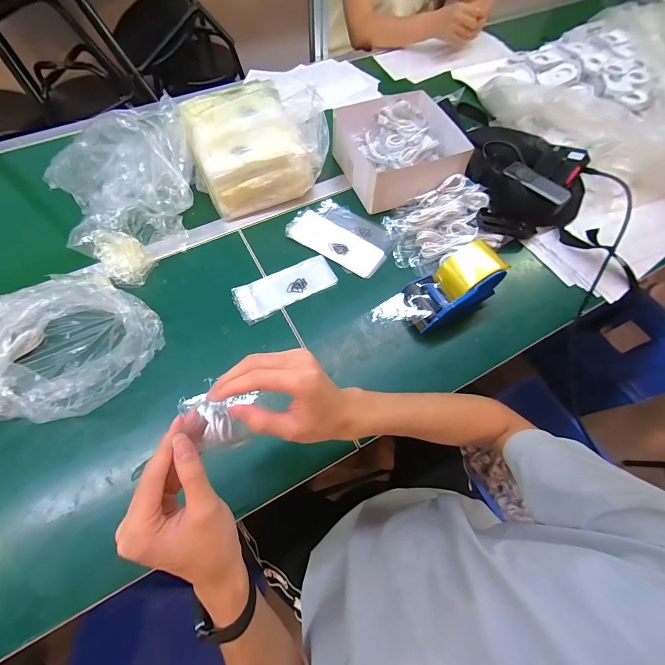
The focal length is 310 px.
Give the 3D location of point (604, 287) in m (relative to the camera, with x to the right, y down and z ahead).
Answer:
(0.478, -0.079, 0.548)

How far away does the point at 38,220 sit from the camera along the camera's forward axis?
71.51 inches

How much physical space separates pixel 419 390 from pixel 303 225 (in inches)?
14.26

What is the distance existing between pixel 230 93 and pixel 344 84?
1.299 ft

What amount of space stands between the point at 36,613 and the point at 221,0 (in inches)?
73.52

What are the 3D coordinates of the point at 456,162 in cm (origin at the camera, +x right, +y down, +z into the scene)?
(24.1, -33.1, 60.6)

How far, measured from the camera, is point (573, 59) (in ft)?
2.436

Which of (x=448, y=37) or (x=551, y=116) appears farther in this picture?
(x=448, y=37)

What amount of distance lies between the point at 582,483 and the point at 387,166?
597mm

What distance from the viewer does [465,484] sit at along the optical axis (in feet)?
2.186

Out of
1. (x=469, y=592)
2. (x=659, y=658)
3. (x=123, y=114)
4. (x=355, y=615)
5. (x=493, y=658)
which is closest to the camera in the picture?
(x=659, y=658)

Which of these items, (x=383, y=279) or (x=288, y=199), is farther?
(x=288, y=199)

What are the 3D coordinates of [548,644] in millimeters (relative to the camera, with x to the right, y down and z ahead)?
(132, 191, 192)

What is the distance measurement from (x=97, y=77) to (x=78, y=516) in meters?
1.490

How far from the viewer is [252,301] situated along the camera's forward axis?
0.525 metres

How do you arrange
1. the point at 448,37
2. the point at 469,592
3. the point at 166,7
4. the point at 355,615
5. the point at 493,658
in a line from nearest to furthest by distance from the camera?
the point at 493,658
the point at 469,592
the point at 355,615
the point at 448,37
the point at 166,7

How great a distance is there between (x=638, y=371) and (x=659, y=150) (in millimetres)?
687

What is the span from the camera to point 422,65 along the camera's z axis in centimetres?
84.7

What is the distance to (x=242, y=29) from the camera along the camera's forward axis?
1333 millimetres

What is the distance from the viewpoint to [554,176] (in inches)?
23.47

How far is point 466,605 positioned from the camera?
0.245 metres

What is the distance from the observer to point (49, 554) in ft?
1.234

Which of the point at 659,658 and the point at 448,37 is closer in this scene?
the point at 659,658
